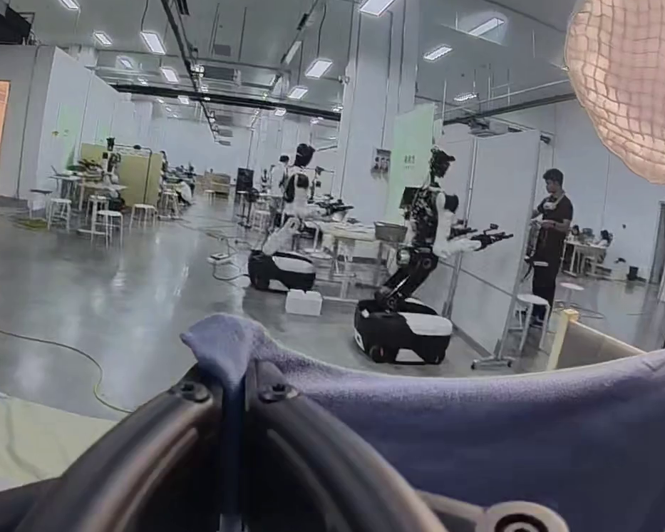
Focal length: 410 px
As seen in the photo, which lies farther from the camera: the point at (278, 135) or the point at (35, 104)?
the point at (278, 135)
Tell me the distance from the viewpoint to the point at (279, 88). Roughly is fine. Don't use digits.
seven hundred sixty-six centimetres
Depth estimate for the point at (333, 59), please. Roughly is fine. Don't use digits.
six hundred eighty-six centimetres
